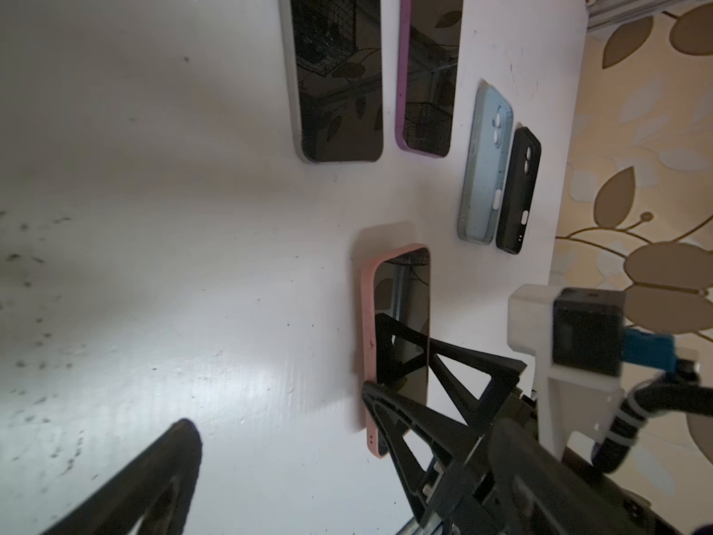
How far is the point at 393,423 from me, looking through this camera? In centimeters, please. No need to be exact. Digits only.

20

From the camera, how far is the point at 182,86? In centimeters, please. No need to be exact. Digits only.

13

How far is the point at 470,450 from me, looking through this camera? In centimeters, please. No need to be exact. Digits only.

16

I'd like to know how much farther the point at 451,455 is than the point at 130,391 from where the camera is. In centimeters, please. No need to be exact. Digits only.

3

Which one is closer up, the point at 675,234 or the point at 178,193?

point at 178,193

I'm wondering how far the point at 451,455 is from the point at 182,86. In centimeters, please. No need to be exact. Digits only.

21

